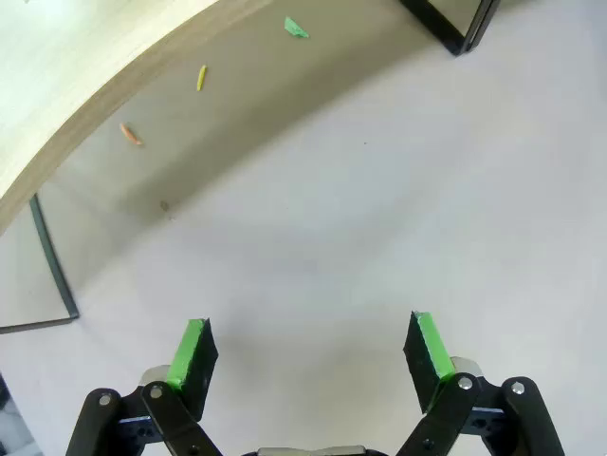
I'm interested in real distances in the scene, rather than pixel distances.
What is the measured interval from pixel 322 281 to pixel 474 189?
0.13 m

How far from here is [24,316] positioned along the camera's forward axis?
0.26 m

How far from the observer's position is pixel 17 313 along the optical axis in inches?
10.33

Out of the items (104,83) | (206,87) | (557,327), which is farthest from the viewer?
(206,87)

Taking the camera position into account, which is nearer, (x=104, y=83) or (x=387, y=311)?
(x=104, y=83)

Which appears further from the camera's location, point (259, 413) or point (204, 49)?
point (204, 49)

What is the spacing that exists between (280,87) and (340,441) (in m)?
0.27

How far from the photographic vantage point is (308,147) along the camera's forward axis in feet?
0.79

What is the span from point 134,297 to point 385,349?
19.3 cm

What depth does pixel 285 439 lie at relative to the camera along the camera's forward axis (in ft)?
0.73

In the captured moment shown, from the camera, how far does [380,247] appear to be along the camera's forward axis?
0.23 meters

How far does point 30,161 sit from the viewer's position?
0.309 ft

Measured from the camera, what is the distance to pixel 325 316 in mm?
229

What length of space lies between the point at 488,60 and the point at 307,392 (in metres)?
0.29

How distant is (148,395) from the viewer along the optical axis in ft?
0.29

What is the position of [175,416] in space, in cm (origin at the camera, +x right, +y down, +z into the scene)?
(-3.5, 5.1, 8.1)

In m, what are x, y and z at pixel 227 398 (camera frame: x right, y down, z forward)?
(-0.057, 0.122, 0.231)

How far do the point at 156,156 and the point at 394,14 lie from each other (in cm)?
23.1

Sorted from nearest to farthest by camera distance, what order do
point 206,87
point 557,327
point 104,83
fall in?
point 104,83
point 557,327
point 206,87

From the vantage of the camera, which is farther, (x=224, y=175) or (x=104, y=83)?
(x=224, y=175)

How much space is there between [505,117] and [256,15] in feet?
0.74

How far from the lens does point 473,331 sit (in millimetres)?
215

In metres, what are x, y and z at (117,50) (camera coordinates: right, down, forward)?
(-0.061, -0.059, 0.090)
